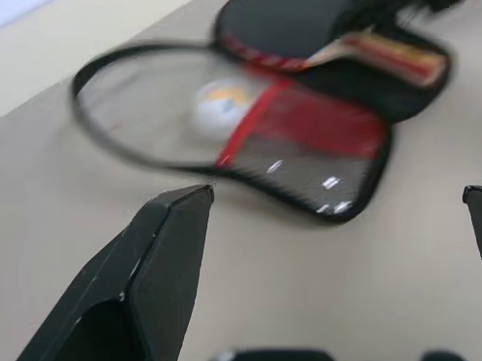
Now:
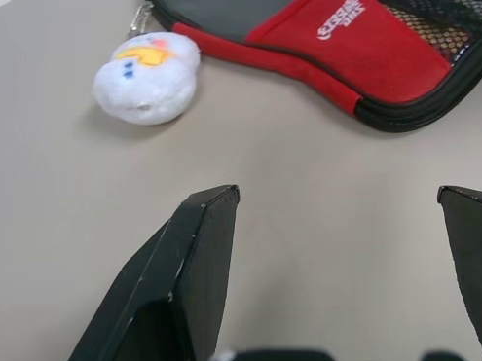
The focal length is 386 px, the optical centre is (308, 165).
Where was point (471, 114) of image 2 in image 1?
[433, 130]
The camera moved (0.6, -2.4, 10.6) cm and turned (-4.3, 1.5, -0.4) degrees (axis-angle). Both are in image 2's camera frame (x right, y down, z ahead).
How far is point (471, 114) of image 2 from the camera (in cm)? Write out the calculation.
Same point in image 1: (433, 130)
Lens distortion: small
Corrected for the turn = (433, 130) rotated by (4.3, -1.5, 0.4) degrees = (423, 102)
Shift in x = 423 - 471 = -48 px
Pixels from centre = 423 - 308 = 115 px
Depth = (focal length * move right - pixels from centre * move ahead) / shift = (386 * 0.6 - 115 * 10.6) / (-48) = (231.6 - 1219) / (-48) = -987.4 / (-48) = 20.6 cm
